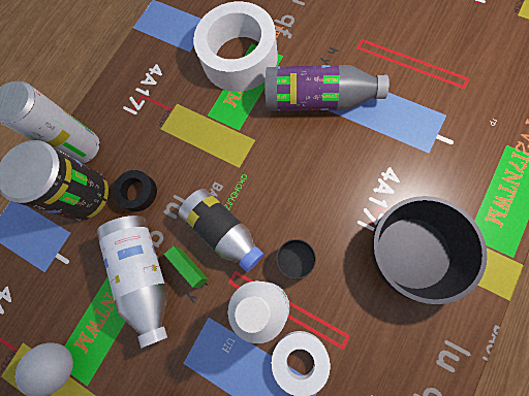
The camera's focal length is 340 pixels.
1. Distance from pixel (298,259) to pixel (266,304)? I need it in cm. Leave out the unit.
13
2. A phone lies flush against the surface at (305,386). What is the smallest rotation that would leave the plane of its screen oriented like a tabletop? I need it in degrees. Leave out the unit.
0
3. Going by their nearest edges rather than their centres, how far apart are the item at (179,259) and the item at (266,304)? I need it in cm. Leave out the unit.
5
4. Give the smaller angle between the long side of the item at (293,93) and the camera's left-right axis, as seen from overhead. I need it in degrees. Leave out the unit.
2
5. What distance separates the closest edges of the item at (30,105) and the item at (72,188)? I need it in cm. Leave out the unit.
1
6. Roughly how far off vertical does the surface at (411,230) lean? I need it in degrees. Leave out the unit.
90
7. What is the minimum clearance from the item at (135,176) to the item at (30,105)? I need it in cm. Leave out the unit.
6
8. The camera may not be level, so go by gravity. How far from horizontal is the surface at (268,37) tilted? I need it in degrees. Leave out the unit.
1
